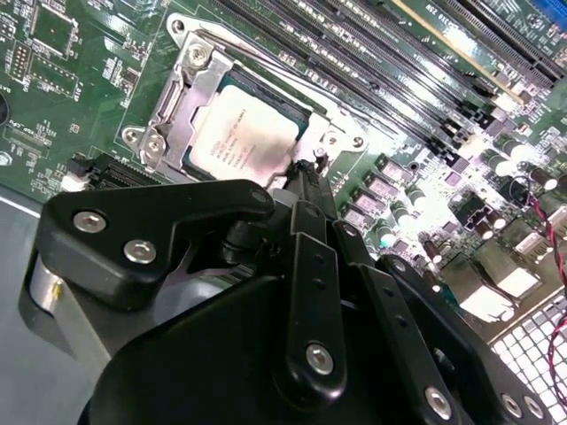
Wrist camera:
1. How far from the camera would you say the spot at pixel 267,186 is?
Its depth is about 17.5 centimeters.
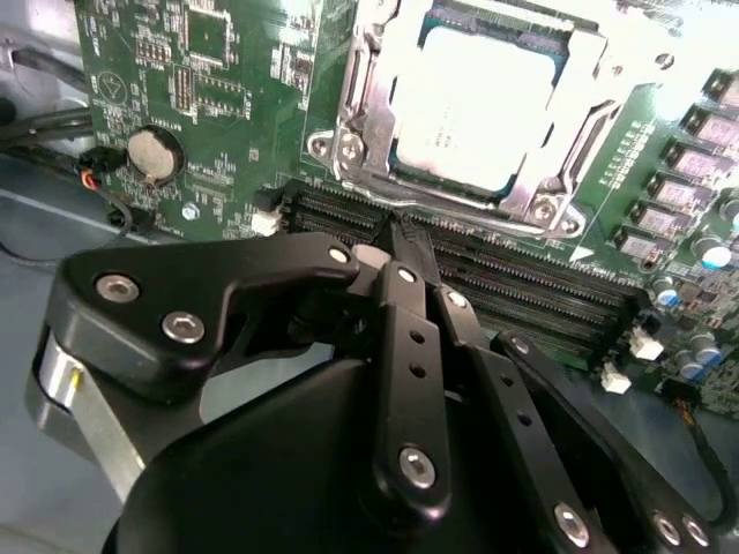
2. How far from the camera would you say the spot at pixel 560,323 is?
Its depth is about 18.6 centimeters.
